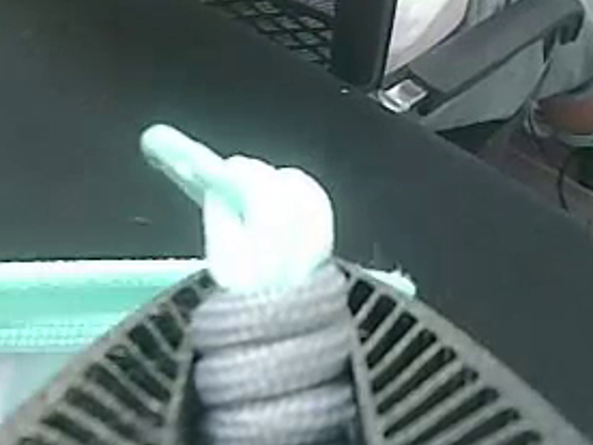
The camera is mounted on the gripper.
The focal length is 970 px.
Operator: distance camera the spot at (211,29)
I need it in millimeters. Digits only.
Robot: 548
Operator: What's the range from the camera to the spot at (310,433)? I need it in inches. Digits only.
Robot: 4.4
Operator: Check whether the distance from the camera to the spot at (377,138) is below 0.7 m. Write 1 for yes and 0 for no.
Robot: 1
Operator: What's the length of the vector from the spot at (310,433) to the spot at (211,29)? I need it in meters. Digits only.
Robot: 0.459
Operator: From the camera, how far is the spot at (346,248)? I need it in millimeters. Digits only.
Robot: 464
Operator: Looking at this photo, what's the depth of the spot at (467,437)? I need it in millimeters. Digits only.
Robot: 99
